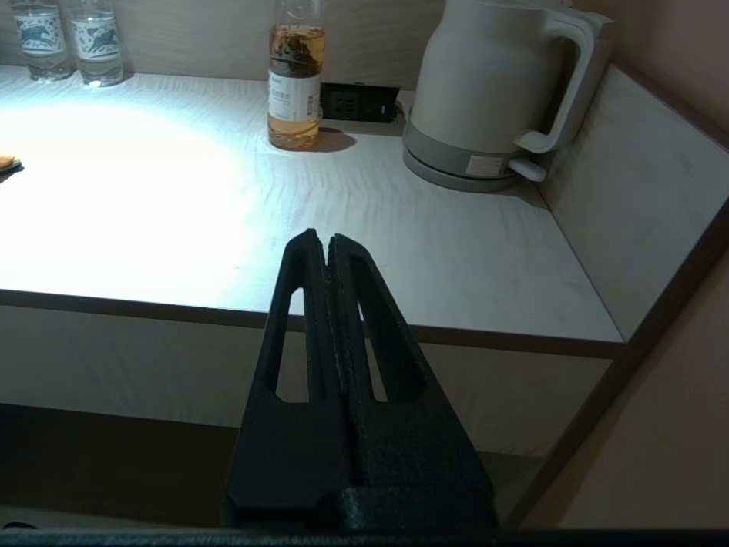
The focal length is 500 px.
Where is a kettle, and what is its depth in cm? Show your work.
Location: (492, 62)
Edge pixels: (422, 64), (582, 117)
Apparent size = sqrt((582 - 422)^2 + (117 - 64)^2) = 169 px
Actual size: about 16.8 cm
Distance from the camera = focal length * actual size / apparent size = 500 * 16.8 / 169 = 49.7 cm
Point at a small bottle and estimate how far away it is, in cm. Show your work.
Location: (101, 35)
Edge pixels: (74, 41), (117, 34)
Apparent size = sqrt((117 - 74)^2 + (41 - 34)^2) = 44 px
Actual size: about 6.1 cm
Distance from the camera = focal length * actual size / apparent size = 500 * 6.1 / 44 = 69.3 cm
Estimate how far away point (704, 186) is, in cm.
32.6
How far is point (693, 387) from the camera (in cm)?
36.1
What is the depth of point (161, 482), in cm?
105.6
